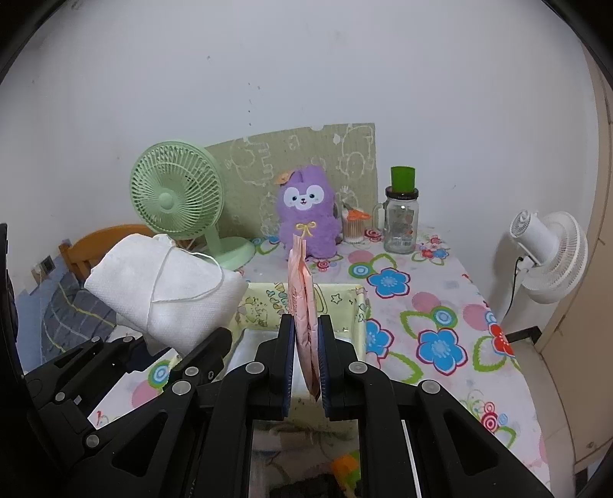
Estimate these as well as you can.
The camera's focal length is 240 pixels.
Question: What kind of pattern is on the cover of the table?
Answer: Colourful flowers and leaves

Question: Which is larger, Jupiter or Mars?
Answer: Jupiter

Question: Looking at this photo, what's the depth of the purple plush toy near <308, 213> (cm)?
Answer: about 49.6 centimeters

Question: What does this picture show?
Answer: A black gripper holds a thin pink item in front of a table with a patterned basket, a purple plush toy and a glass jar, with fans nearby.

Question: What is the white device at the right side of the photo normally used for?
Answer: It is a fan, used to blow air and keep people cool.

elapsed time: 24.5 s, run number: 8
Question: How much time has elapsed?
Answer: The elapsed time is 24.5 seconds.

